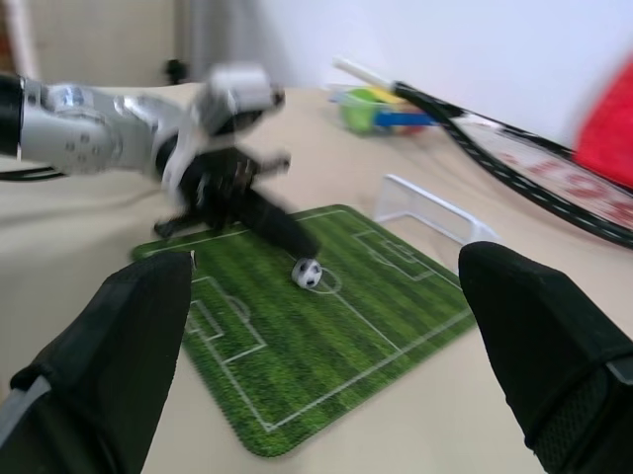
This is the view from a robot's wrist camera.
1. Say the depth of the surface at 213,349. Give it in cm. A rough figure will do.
around 23 cm
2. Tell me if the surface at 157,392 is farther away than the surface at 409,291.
no
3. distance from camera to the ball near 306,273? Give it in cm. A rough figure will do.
around 28 cm
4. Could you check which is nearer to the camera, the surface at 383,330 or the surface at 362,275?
the surface at 383,330
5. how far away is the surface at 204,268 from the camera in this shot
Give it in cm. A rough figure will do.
around 29 cm
